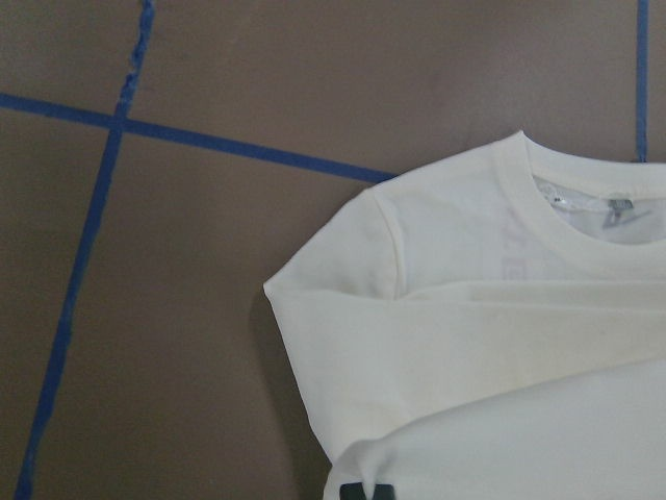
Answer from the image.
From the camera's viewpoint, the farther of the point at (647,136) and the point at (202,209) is the point at (647,136).
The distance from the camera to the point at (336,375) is 32.7 centimeters.
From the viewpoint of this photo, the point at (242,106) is 35.4 centimeters away.
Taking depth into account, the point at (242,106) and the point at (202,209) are 8.3 centimeters apart.
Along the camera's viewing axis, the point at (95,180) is 33.3 centimeters out.
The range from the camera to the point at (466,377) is 33.7 centimeters.
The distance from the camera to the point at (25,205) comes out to 32.4 centimeters.
